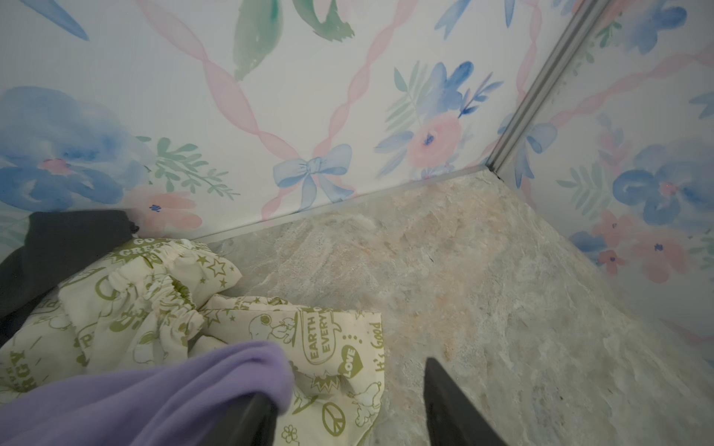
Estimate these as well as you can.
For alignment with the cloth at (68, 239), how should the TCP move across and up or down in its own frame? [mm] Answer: You'd move 304 millimetres left and 43 millimetres down.
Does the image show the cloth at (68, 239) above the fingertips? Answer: Yes.
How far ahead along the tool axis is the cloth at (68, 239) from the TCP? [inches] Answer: Around 7.0 inches forward.
